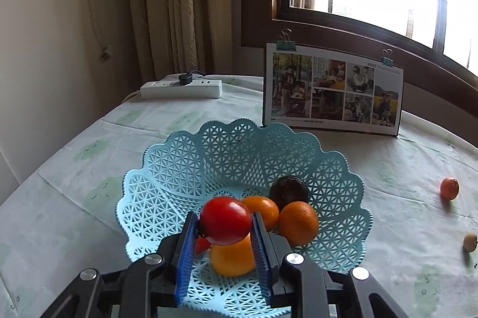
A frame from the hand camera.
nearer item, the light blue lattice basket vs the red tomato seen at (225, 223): the red tomato
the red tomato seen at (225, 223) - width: 2.7 cm
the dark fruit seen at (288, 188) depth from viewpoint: 20.5 cm
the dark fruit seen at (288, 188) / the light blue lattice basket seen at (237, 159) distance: 7.8 cm
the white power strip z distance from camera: 44.4 cm
